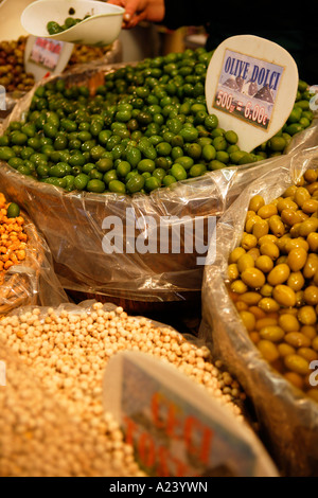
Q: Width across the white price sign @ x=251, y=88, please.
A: 11.1 cm.
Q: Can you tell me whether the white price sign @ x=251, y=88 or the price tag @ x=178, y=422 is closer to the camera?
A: The price tag.
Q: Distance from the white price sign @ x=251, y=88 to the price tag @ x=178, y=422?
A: 43.6 cm.
